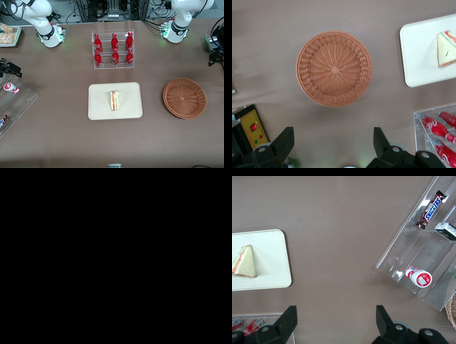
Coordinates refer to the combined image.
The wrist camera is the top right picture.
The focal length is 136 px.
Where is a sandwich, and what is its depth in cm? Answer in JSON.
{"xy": [446, 49], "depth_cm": 56.8}
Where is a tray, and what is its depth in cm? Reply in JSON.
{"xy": [417, 52], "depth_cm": 58.1}
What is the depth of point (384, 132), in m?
0.653
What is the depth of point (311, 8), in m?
0.526
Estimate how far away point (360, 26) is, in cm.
54.9
